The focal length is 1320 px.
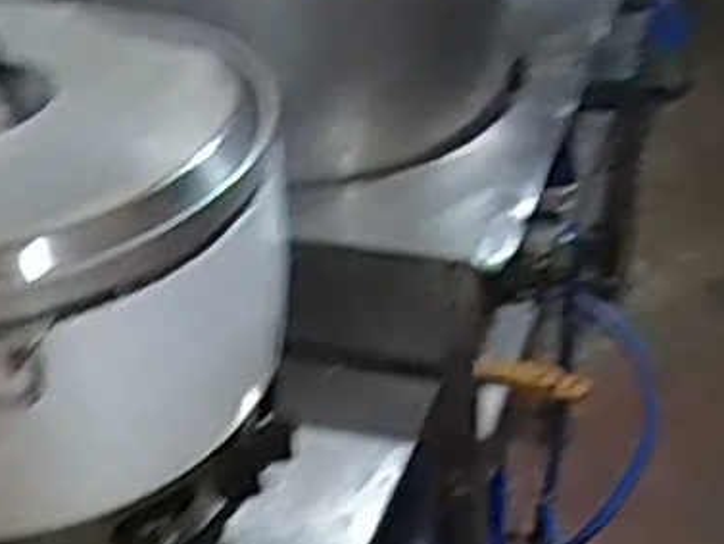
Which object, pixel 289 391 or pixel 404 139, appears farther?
pixel 404 139

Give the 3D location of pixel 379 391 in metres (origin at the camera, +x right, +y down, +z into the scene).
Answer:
(0.018, 0.125, 1.383)

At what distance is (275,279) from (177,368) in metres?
0.13

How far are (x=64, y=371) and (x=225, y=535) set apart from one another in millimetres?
253

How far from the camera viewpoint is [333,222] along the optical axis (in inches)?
56.29

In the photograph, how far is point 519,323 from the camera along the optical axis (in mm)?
1618

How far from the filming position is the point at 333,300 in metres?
1.32

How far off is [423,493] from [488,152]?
38.8cm

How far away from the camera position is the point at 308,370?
1388mm

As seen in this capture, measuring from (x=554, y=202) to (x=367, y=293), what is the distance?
2.047ft

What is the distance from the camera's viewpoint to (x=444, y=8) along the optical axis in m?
1.59

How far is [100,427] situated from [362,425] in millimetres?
434

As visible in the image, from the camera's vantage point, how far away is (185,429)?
1.12m

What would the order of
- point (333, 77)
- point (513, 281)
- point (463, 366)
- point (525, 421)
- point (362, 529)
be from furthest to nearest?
point (525, 421) > point (513, 281) > point (333, 77) > point (463, 366) > point (362, 529)

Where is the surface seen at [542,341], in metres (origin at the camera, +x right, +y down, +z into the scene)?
(0.321, 0.125, 2.394)

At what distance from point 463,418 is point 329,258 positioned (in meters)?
0.26

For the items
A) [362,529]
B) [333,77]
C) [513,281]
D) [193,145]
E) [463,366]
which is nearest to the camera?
[193,145]

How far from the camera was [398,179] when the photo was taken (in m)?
1.46

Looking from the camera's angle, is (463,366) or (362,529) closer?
(362,529)

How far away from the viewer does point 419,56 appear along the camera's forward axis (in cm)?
164.8

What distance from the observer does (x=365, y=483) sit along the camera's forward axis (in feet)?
4.11

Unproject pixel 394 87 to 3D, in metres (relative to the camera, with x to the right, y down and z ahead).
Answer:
(0.040, -0.230, 1.684)
